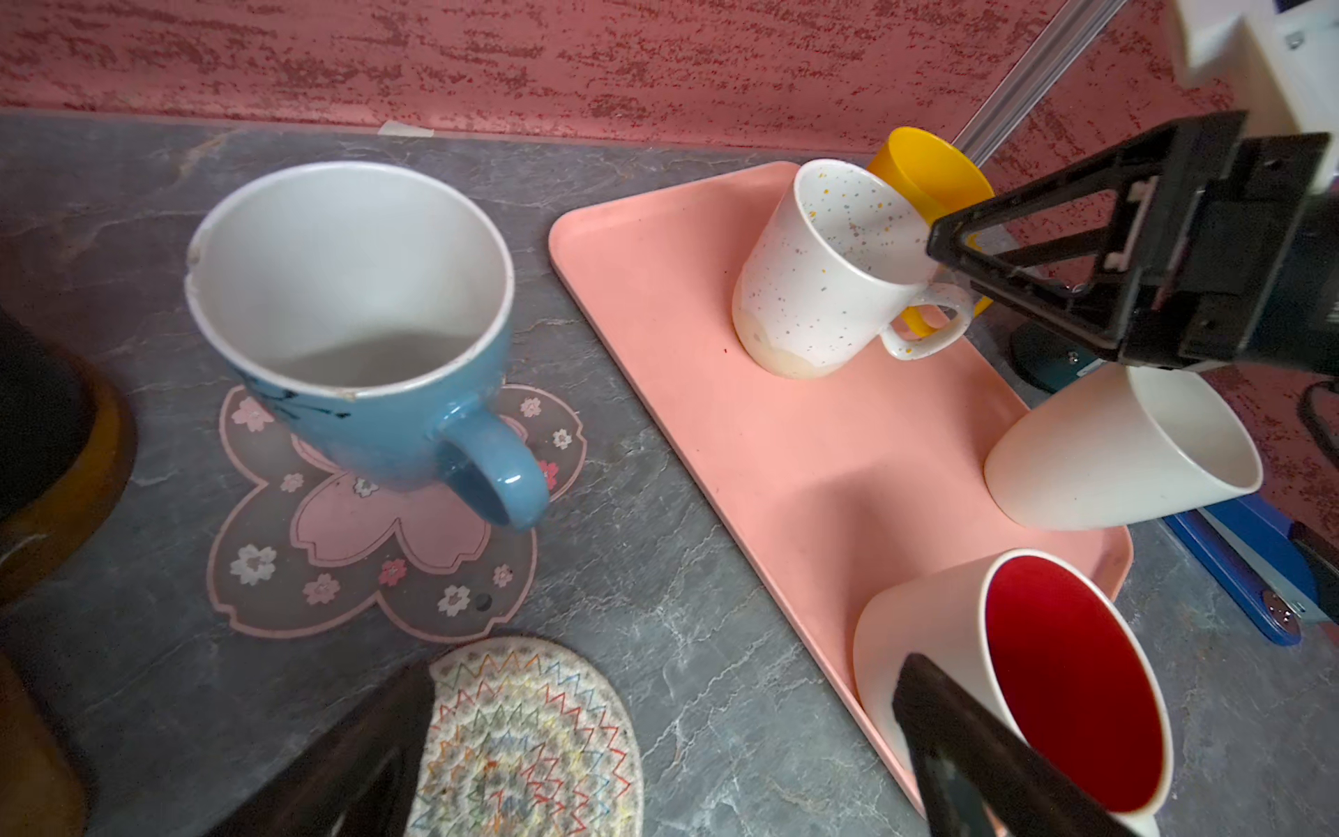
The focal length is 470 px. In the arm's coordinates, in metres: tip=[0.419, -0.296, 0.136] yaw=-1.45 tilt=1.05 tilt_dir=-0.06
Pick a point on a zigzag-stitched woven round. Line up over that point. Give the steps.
Zigzag-stitched woven round: pixel (532, 757)
Going straight down, the gripper lands at: (575, 709)
Offset right in the picture: about -0.014 m
Offset up in the picture: about -0.014 m
Picture right, in the arm's axes = (cos(yaw), sin(yaw)) = (cos(-1.45), sin(-1.45)) = (0.121, -0.993)
Picture up, in the arm's axes = (-sin(yaw), cos(yaw)) = (0.993, 0.121)
Move = offset right * picture right + offset up * picture up = -0.014 * (0.121, -0.993) + (-0.014) * (0.993, 0.121) = (-0.016, 0.012) m
Target = tip + move = (0.419, -0.296) + (-0.016, 0.012) = (0.403, -0.284) m
Distance to move = sqrt((-0.016)^2 + 0.012^2) = 0.02000 m
Already lined up (within 0.02 m)? 0.02000 >= 0.02, so no
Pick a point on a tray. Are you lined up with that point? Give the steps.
Tray: pixel (834, 466)
Going straight down, the gripper lands at: (575, 709)
Offset right in the picture: about 0.149 m
Offset up in the picture: about 0.121 m
Picture right, in the arm's axes = (cos(yaw), sin(yaw)) = (cos(-1.45), sin(-1.45)) = (0.121, -0.993)
Picture up, in the arm's axes = (-sin(yaw), cos(yaw)) = (0.993, 0.121)
Move = offset right * picture right + offset up * picture up = 0.149 * (0.121, -0.993) + 0.121 * (0.993, 0.121) = (0.138, -0.133) m
Target = tip + move = (0.419, -0.296) + (0.138, -0.133) = (0.557, -0.429) m
Distance to move = sqrt(0.138^2 + (-0.133)^2) = 0.192 m
Lined up (within 0.02 m)? 0.192 >= 0.02, so no
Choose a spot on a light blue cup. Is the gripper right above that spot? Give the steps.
Light blue cup: pixel (351, 280)
Going straight down, the gripper lands at: (575, 709)
Offset right in the picture: about -0.102 m
Offset up in the picture: about 0.124 m
Picture right, in the arm's axes = (cos(yaw), sin(yaw)) = (cos(-1.45), sin(-1.45)) = (0.121, -0.993)
Picture up, in the arm's axes = (-sin(yaw), cos(yaw)) = (0.993, 0.121)
Move = offset right * picture right + offset up * picture up = -0.102 * (0.121, -0.993) + 0.124 * (0.993, 0.121) = (0.111, 0.116) m
Target = tip + move = (0.419, -0.296) + (0.111, 0.116) = (0.530, -0.180) m
Distance to move = sqrt(0.111^2 + 0.116^2) = 0.161 m
Lined up (within 0.02 m)? 0.161 >= 0.02, so no
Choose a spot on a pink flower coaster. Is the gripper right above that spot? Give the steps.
Pink flower coaster: pixel (328, 545)
Going straight down, the gripper lands at: (575, 709)
Offset right in the picture: about -0.104 m
Offset up in the picture: about 0.055 m
Picture right, in the arm's axes = (cos(yaw), sin(yaw)) = (cos(-1.45), sin(-1.45)) = (0.121, -0.993)
Picture up, in the arm's axes = (-sin(yaw), cos(yaw)) = (0.993, 0.121)
Move = offset right * picture right + offset up * picture up = -0.104 * (0.121, -0.993) + 0.055 * (0.993, 0.121) = (0.042, 0.110) m
Target = tip + move = (0.419, -0.296) + (0.042, 0.110) = (0.461, -0.186) m
Distance to move = sqrt(0.042^2 + 0.110^2) = 0.118 m
Lined up (within 0.02 m)? 0.118 >= 0.02, so no
